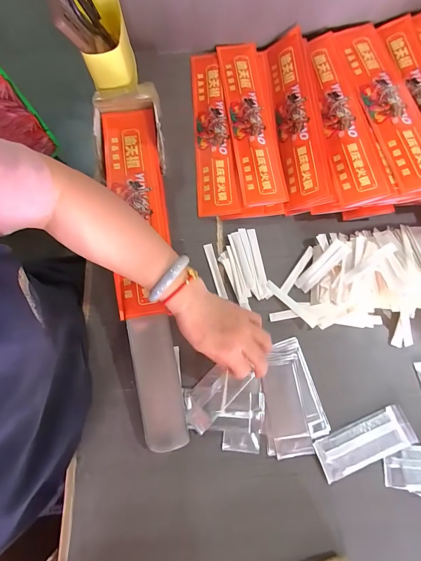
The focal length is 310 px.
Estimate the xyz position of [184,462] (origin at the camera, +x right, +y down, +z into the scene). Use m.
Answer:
(-0.033, 0.232, 0.423)

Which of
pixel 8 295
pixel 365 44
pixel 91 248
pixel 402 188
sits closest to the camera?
pixel 8 295

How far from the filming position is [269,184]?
0.477m

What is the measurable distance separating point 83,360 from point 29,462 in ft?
0.426

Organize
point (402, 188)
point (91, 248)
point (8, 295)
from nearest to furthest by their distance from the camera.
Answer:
1. point (8, 295)
2. point (91, 248)
3. point (402, 188)

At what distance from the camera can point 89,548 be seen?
397mm

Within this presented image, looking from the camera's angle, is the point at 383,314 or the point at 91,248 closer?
the point at 91,248

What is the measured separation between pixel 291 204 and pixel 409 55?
12.97 inches

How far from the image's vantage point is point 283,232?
484 millimetres

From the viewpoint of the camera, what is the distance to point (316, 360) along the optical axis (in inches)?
17.65

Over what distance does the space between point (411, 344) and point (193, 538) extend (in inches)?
14.98

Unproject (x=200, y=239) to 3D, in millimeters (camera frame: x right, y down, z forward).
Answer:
(-15, -69, 485)

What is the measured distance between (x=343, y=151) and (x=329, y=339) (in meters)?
0.286

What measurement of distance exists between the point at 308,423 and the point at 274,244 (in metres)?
0.254

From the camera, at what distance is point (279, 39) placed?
52.4 centimetres

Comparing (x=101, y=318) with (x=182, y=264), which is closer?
(x=182, y=264)

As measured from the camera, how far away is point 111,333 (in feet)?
1.514

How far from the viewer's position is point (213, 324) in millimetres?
361

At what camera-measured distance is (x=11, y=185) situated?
0.252m

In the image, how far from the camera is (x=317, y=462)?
417mm

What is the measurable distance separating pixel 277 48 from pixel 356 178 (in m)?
0.306

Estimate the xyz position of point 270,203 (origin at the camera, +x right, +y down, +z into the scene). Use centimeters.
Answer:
(9.6, -12.6, 47.5)
